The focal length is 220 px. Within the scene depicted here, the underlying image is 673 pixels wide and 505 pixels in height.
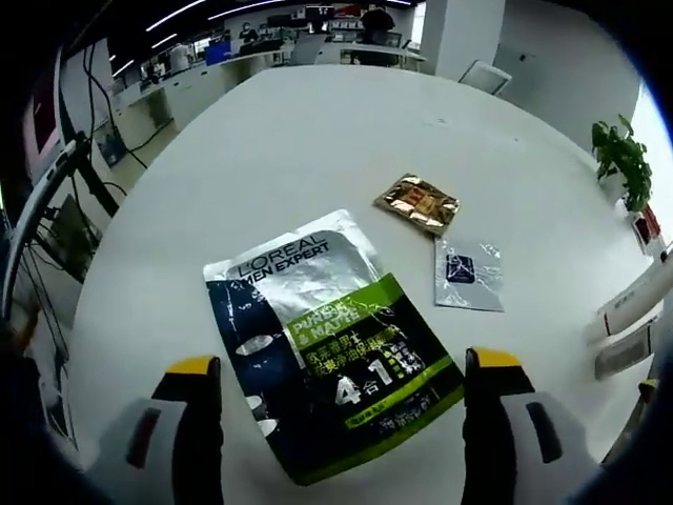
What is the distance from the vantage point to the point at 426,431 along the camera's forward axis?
90mm

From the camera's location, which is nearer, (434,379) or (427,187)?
(434,379)

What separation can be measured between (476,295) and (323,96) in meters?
0.420

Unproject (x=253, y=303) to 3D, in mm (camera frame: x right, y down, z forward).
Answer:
(-55, 33, 130)

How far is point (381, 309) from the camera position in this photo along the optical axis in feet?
0.432

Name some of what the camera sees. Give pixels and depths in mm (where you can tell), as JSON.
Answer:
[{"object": "sachet", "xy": [328, 342], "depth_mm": 119}, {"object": "gold packet", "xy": [419, 203], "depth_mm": 185}, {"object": "clear packet", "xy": [469, 274]}]

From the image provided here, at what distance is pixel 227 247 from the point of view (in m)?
0.157

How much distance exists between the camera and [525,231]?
0.573 feet

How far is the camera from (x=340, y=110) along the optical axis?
1.004 feet

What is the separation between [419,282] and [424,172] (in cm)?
13.2

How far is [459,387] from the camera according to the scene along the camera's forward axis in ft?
0.338

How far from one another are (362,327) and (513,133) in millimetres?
562

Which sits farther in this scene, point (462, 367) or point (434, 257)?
point (434, 257)

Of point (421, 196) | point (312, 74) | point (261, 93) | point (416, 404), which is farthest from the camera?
point (312, 74)

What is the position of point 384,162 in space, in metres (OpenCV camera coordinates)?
(0.046, -0.095, 0.221)

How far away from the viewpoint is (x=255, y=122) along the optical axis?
11.33 inches

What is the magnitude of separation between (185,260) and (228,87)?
2.412 meters

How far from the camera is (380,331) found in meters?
0.124
